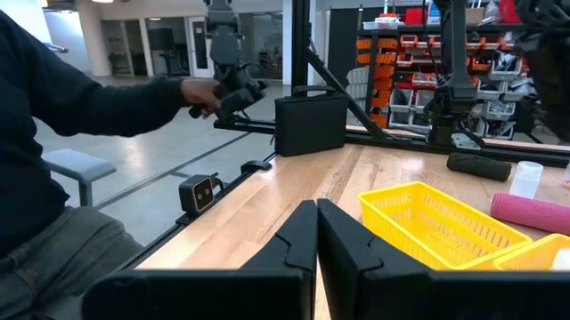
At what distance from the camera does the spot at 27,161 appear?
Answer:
I'd say 42.6 centimetres.
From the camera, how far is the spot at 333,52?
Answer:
About 351.8 centimetres from the camera.
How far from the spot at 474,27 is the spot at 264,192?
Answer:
About 203.9 centimetres apart.
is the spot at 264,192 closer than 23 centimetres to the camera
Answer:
No
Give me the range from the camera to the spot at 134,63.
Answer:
Close to 481.3 centimetres.
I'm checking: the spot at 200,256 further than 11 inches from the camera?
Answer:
Yes
